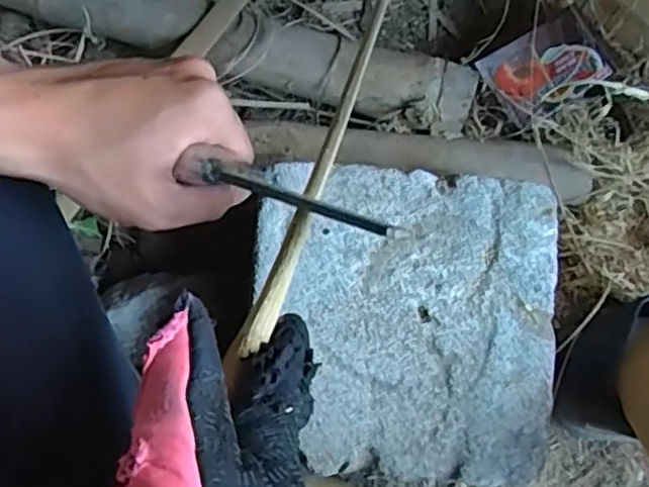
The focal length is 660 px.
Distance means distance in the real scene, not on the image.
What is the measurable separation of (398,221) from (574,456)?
236 mm

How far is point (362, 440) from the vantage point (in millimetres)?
398

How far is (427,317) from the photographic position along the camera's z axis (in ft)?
1.349

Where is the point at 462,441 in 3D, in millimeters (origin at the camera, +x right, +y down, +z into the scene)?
(84, 121, 404)

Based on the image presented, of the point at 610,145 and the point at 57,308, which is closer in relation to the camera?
the point at 57,308

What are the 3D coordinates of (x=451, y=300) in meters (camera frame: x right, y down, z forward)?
(0.079, 0.036, 0.413)

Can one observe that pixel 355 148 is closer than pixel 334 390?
No

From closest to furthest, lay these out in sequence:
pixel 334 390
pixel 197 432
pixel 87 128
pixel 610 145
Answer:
pixel 197 432 → pixel 87 128 → pixel 334 390 → pixel 610 145

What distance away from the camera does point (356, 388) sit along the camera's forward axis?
401 mm

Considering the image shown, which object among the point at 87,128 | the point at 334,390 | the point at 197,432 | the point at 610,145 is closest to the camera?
the point at 197,432

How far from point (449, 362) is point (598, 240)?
160 mm

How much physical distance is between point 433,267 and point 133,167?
0.650 feet

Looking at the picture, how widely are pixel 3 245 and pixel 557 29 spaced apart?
0.419m

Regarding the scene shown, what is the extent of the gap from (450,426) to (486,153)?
0.665 feet

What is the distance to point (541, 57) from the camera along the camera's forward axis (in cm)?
50.9

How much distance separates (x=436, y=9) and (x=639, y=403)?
363 mm

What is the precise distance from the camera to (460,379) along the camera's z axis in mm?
408

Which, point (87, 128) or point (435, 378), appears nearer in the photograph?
point (87, 128)

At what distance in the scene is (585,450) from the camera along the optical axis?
1.620 feet

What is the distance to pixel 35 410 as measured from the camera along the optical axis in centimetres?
28.3

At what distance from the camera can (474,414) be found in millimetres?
405

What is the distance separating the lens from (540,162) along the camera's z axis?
48.7 cm

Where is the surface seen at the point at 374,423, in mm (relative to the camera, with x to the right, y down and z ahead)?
(30, 109, 400)
